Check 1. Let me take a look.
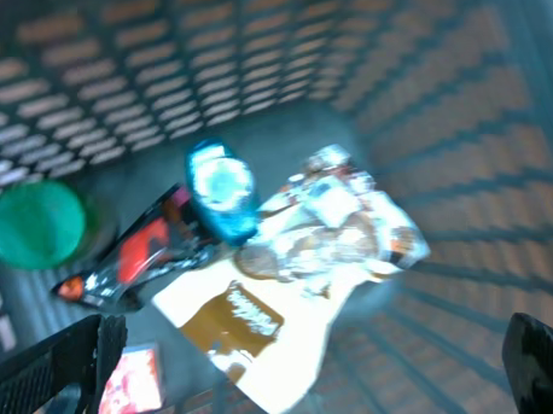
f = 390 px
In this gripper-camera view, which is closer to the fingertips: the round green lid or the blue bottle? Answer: blue bottle
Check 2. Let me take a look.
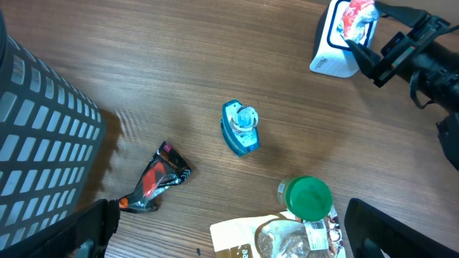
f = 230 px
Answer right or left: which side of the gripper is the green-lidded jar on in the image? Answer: right
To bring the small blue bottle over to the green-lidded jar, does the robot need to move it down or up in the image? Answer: down
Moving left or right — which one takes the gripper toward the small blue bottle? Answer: right
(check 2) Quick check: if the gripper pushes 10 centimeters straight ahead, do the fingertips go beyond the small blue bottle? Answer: nope
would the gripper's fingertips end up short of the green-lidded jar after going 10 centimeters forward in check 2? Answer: yep
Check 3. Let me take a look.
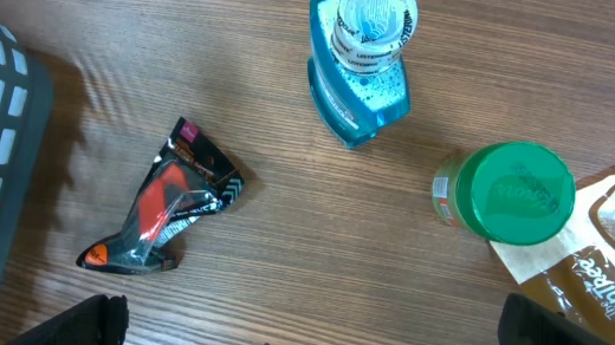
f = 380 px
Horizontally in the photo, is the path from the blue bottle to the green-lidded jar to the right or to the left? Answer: right
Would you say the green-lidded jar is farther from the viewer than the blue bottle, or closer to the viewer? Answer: farther
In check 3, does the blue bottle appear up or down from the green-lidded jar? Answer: up
